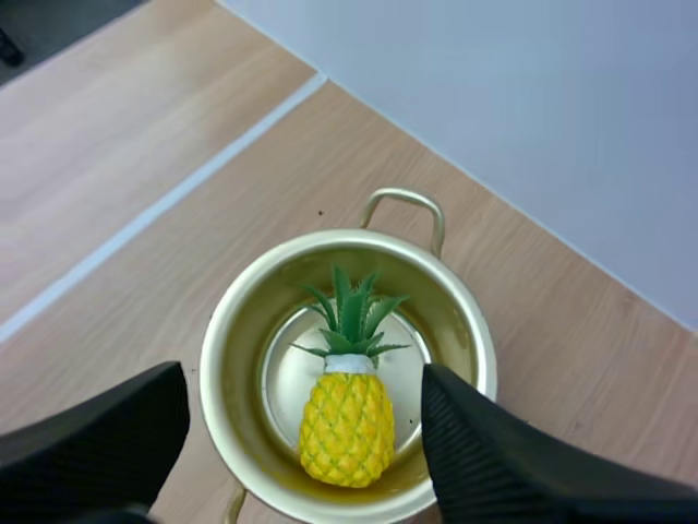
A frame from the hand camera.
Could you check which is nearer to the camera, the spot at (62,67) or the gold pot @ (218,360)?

The gold pot @ (218,360)

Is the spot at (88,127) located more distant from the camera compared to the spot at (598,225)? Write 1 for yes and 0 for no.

1

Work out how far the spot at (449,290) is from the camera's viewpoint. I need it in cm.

25.5 cm

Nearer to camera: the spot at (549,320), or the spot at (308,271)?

The spot at (308,271)

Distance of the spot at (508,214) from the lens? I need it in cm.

36.4 cm

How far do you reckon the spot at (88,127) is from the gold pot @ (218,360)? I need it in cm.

30.2 cm

